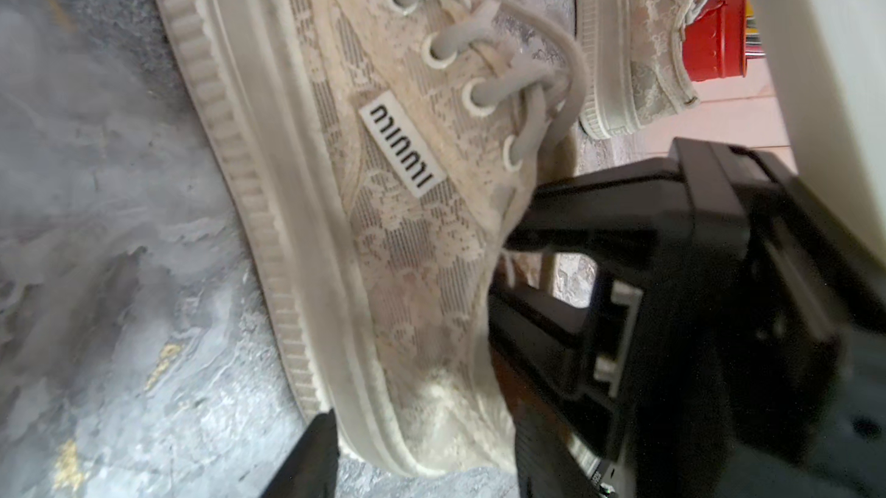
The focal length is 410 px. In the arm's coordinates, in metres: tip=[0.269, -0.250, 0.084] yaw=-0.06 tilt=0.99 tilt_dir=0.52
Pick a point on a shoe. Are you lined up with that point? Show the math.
Shoe: pixel (379, 125)
Spot straight below the gripper: (335, 386)
Error right in the picture: about -0.004 m
Error up in the picture: about 0.066 m
Picture right, in the arm's axes = (cos(yaw), sin(yaw)) = (cos(-0.06), sin(-0.06)) = (0.998, -0.060)
Picture up, in the arm's axes = (-sin(yaw), cos(yaw)) = (0.060, 0.998)
Move = error right * picture right + error up * picture up = -0.004 * (0.998, -0.060) + 0.066 * (0.060, 0.998) = (0.000, 0.066) m
Target = tip + move = (0.269, -0.250) + (0.000, 0.066) = (0.269, -0.184) m
Distance to move = sqrt(0.000^2 + 0.066^2) = 0.066 m
Lined up (within 0.02 m)? 0.066 >= 0.02, so no
